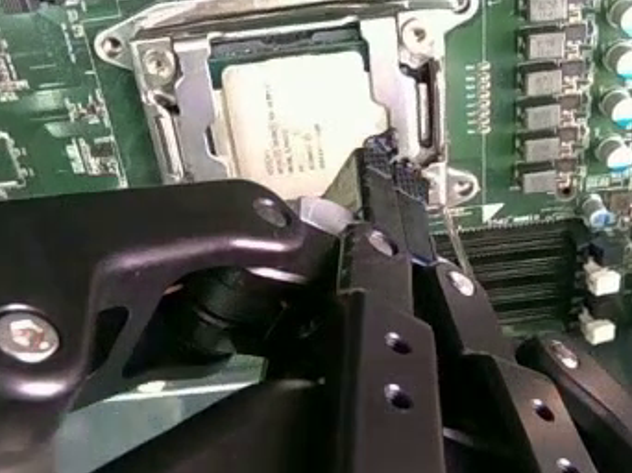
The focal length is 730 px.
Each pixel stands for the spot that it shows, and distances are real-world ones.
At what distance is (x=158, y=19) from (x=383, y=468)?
15.4 centimetres

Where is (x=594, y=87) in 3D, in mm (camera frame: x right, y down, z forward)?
(79, -42, 207)

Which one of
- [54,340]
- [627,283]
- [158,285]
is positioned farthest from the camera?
[627,283]

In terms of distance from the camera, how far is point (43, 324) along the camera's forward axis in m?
0.072

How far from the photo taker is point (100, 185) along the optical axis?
221 mm

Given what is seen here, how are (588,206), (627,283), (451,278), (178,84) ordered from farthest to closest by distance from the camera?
1. (627,283)
2. (588,206)
3. (178,84)
4. (451,278)

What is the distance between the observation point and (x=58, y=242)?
3.31 inches

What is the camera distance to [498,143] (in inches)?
8.50

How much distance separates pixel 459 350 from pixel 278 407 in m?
0.035

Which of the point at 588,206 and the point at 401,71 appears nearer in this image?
the point at 401,71

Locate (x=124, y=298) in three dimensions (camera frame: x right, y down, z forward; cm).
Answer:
(-2.4, 0.8, 9.1)

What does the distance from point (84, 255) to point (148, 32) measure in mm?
124

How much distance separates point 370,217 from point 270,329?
1.34 inches

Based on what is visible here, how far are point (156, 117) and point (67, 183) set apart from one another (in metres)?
0.040

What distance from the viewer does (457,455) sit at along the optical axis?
90 millimetres

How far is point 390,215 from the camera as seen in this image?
0.458ft

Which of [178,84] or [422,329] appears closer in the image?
[422,329]

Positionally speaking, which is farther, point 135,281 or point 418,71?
point 418,71

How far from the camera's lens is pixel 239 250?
10.3cm

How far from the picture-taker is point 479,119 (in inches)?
8.31

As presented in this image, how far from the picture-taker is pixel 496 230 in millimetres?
231

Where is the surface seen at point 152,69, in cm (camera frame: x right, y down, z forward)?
(-4.4, -4.5, 19.7)
